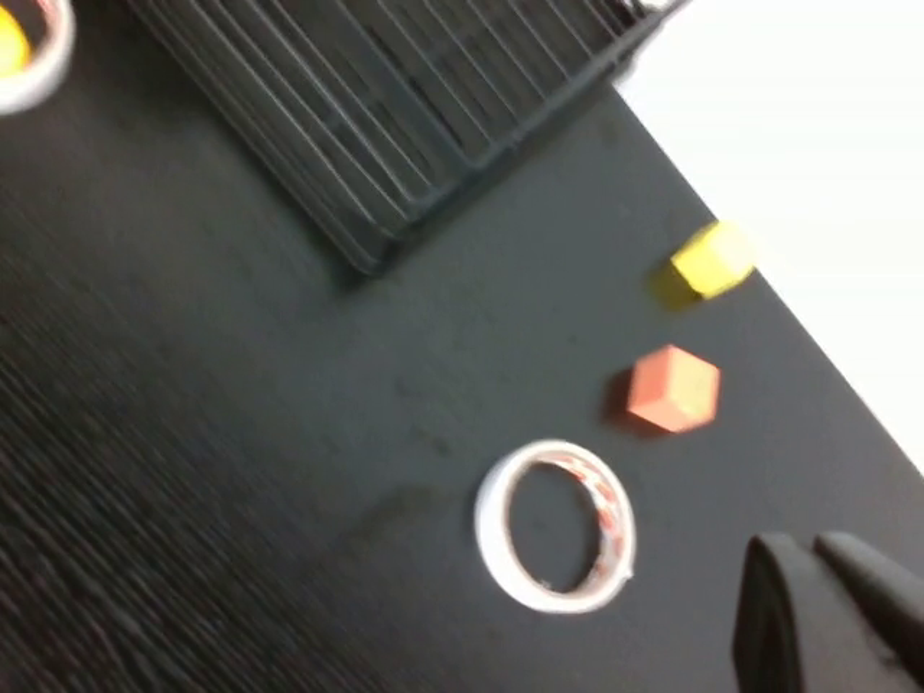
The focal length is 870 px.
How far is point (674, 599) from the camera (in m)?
0.551
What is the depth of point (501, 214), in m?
0.571
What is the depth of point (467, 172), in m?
0.468
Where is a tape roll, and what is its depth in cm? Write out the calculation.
Position in the image: (611, 571)
Endpoints: (555, 441), (555, 612)
Apparent size = 612 - 441 = 171 px
Actual size ≈ 9.7 cm
Depth = focal length * actual size / apparent size = 870 * 9.7 / 171 = 49.4 cm
